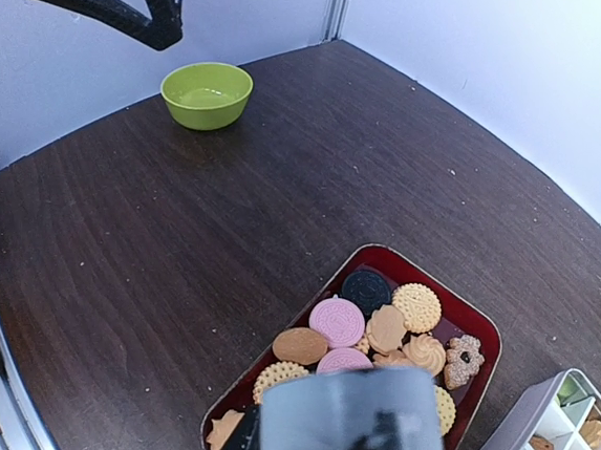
If you cut the picture in two and binned the half without the part of the dark red tray @ (462, 318), which half, left or right, did you bin?
A. left
B. right
Answer: A
Does the part of the dark red tray @ (462, 318) fall inside the right half of the frame?
A. no
B. yes
Answer: B
